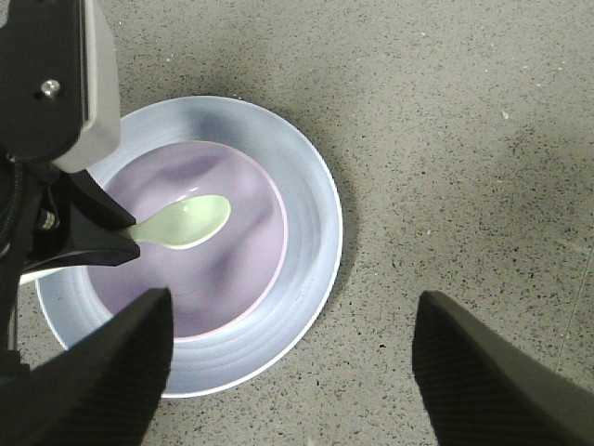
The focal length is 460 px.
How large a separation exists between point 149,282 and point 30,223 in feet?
0.500

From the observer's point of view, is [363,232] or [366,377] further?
[363,232]

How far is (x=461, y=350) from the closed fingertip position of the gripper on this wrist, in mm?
42

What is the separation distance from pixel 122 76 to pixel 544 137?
367mm

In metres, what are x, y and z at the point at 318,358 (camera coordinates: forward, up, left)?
(0.323, -0.106, -0.014)

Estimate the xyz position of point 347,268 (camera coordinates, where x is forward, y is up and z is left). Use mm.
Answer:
(346, -46, -37)

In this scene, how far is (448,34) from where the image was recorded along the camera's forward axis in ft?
1.382

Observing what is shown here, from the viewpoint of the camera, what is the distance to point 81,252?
22.1 centimetres

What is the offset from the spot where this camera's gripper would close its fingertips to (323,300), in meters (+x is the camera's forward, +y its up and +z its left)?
(0.190, -0.033, -0.017)

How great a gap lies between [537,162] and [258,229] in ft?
0.741

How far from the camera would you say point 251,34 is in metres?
0.435

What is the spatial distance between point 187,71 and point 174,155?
12.6 cm

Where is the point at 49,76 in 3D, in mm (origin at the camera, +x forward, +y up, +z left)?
(152, 42, 81)

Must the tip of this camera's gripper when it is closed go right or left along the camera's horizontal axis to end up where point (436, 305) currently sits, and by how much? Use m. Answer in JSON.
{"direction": "right", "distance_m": 0.032}

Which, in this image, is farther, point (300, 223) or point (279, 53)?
point (279, 53)

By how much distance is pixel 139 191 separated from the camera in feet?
1.112

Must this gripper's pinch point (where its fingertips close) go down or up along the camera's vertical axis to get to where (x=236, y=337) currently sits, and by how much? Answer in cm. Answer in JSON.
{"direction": "down", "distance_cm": 6.2}

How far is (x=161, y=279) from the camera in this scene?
33.7 cm

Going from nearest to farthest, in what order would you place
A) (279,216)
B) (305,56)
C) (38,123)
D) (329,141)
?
(38,123) < (279,216) < (329,141) < (305,56)

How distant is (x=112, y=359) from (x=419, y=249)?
29.2cm

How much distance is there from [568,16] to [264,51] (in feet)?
0.902

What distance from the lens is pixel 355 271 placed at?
34.4 centimetres

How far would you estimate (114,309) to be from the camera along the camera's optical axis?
0.973 feet

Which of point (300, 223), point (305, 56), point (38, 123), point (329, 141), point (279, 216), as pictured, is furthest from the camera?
point (305, 56)

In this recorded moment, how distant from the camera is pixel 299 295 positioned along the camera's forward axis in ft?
1.076

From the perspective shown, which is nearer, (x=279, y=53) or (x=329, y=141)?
(x=329, y=141)

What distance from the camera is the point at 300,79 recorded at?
41.2cm
